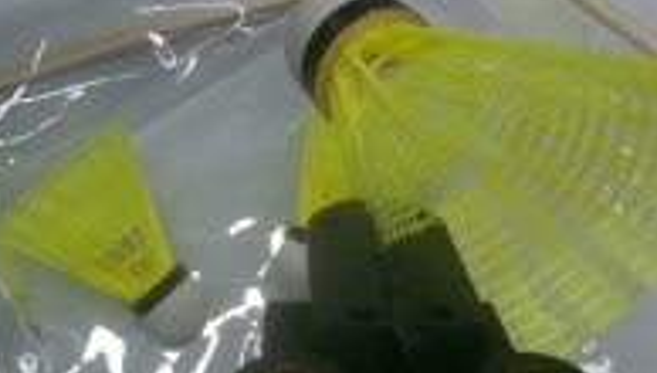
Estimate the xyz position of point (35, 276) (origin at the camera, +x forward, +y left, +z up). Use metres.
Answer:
(0.284, 0.116, -0.036)

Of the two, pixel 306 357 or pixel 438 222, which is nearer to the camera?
pixel 306 357

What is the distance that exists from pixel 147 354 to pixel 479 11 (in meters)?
0.23

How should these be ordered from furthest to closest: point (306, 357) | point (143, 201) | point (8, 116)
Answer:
point (8, 116), point (143, 201), point (306, 357)

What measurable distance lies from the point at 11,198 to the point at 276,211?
0.11m

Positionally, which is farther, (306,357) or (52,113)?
(52,113)

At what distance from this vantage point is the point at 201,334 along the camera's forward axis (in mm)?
292

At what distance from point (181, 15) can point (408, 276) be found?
10.75 inches

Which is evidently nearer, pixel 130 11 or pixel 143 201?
pixel 143 201

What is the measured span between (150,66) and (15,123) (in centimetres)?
6.3

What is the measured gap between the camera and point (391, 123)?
0.12 meters

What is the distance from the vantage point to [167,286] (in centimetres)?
27.2

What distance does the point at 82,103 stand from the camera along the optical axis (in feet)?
1.02

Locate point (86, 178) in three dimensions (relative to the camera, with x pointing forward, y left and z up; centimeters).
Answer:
(26.6, 8.9, 0.3)

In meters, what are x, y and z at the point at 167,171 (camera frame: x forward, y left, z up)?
(0.314, 0.070, 0.006)

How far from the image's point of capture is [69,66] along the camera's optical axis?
317mm

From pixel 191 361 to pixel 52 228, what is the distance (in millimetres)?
76

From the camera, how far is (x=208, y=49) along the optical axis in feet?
1.10

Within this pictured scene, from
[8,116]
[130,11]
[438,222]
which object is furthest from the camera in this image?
[130,11]

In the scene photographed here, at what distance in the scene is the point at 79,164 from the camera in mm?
263

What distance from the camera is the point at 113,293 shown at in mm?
277

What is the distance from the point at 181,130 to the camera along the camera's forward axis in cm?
32.1
